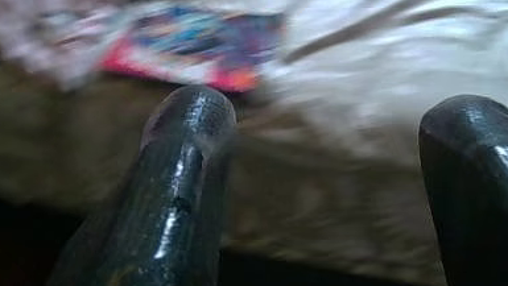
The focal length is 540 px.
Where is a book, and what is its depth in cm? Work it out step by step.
Position in the image: (194, 46)
Edge pixels: (120, 38), (271, 55)
Size in the image = sqrt((271 - 120)**2 + (55 - 38)**2) = 152 px
True size ~ 20.5 cm
Distance from the camera = focal length * true size / size in the image = 540 * 20.5 / 152 = 72.8 cm
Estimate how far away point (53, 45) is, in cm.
68.1
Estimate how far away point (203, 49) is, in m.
0.679
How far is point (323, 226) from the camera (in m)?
0.653
